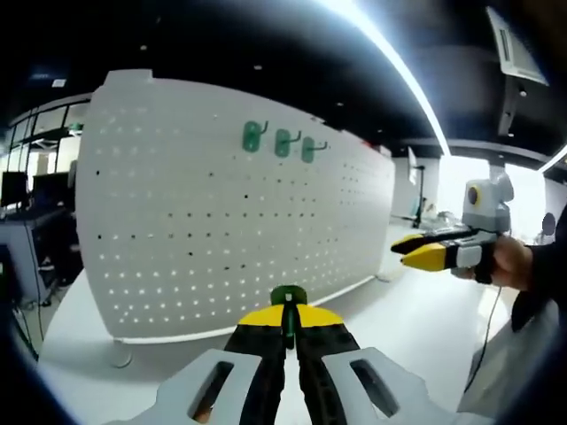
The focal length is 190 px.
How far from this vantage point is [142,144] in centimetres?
16.0

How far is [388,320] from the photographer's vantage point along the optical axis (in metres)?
0.315

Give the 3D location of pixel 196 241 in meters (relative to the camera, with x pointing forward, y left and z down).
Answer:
(0.223, 0.117, 0.032)

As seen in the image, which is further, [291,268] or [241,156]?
[291,268]

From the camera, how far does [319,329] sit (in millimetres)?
73

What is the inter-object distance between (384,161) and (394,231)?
115.6 centimetres

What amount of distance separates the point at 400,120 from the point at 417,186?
1.976m

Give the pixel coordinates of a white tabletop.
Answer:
(416,310)

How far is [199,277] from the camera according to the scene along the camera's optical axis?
9.14 inches

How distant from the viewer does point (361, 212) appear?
426mm

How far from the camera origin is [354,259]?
0.446 m

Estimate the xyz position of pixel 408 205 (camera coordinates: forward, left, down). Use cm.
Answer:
(432.7, -331.2, -29.7)

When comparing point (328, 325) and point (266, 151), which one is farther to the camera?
point (266, 151)

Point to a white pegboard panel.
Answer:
(221,212)

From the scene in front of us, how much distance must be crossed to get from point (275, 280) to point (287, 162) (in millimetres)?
195

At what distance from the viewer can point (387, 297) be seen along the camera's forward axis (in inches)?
16.31

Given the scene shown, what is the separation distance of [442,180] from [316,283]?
526.3cm

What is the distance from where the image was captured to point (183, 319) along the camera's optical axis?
223mm

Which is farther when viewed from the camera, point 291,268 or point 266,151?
point 291,268
